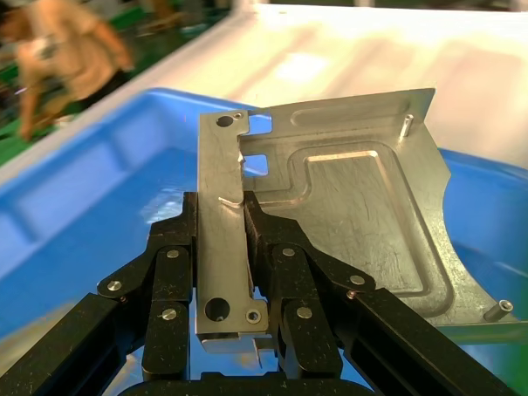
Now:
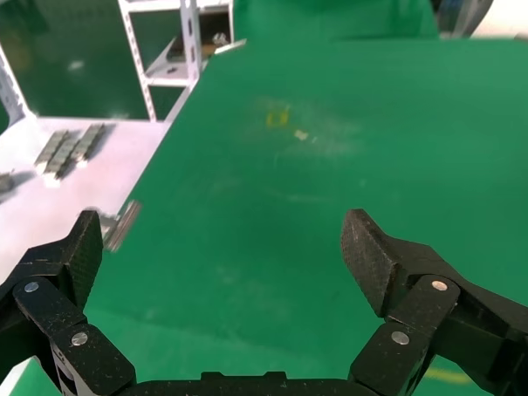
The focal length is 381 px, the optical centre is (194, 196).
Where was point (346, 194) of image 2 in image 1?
out of view
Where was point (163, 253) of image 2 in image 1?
out of view
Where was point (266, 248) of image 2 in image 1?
out of view
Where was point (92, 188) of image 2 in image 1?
hidden
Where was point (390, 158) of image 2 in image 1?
out of view
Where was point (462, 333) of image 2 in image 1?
on the gripper
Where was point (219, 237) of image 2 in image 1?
out of view
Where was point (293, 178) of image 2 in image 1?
out of view
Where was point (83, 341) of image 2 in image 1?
on the gripper
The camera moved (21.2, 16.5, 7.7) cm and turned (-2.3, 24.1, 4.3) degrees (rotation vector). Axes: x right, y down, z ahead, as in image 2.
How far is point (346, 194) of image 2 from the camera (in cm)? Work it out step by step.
Match in image 1: out of view, so can't triangulate
Depth by eye: about 43.6 cm
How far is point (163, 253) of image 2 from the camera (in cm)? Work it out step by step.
Match in image 1: out of view, so can't triangulate
Depth by eye: about 40.1 cm
